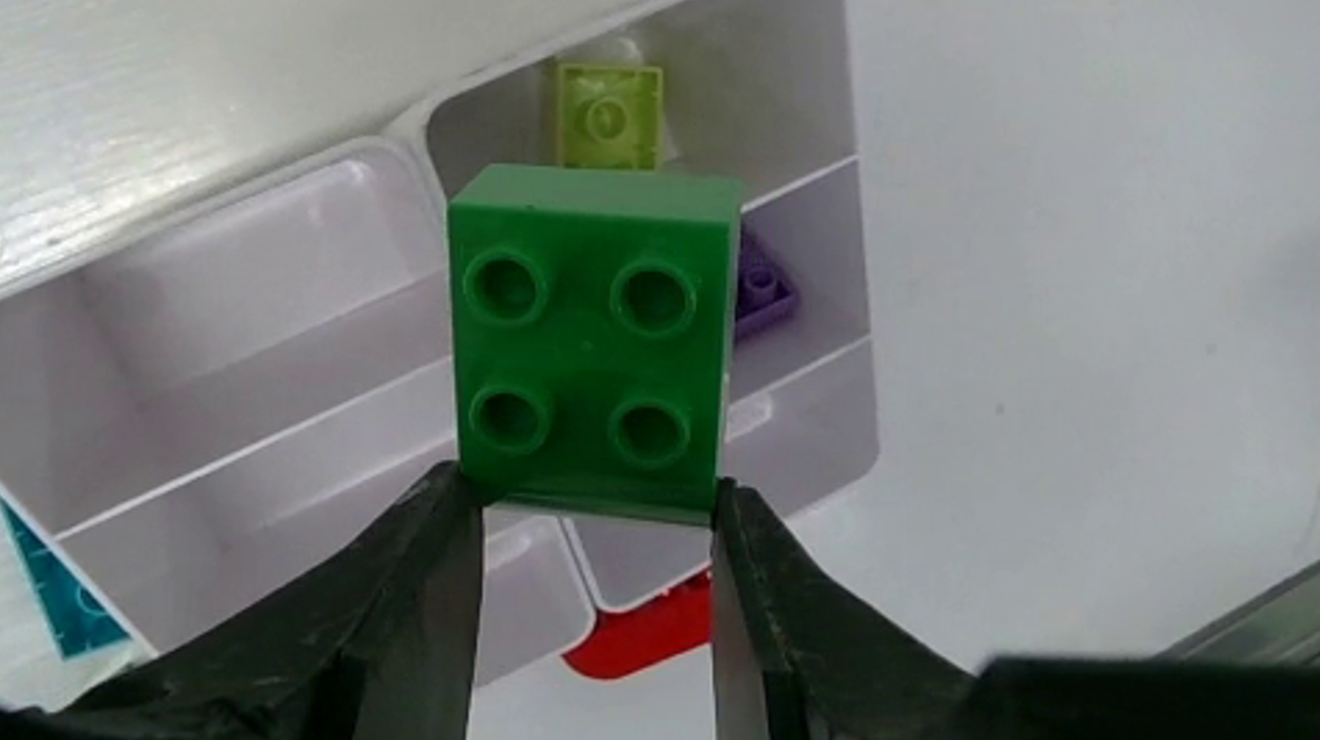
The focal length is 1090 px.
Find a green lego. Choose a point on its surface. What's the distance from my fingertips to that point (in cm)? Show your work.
Where the fingertips would meet: pixel (596, 497), depth ≈ 14.9 cm
Green lego: pixel (589, 275), depth ≈ 12.1 cm
Ahead = object depth − fingertip depth = 12.1 − 14.9 = -2.8 cm
Right of the fingertips ≈ 0.0 cm
Down from the fingertips ≈ -2.8 cm
Total distance = √(ahead² + right² + down²) = √((-2.8)² + 0.0² + (-2.8)²) = 4.0 cm
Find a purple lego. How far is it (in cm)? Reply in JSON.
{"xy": [766, 303], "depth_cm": 31.6}
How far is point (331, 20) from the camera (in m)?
0.32
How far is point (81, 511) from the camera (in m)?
0.22
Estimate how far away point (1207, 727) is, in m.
0.03
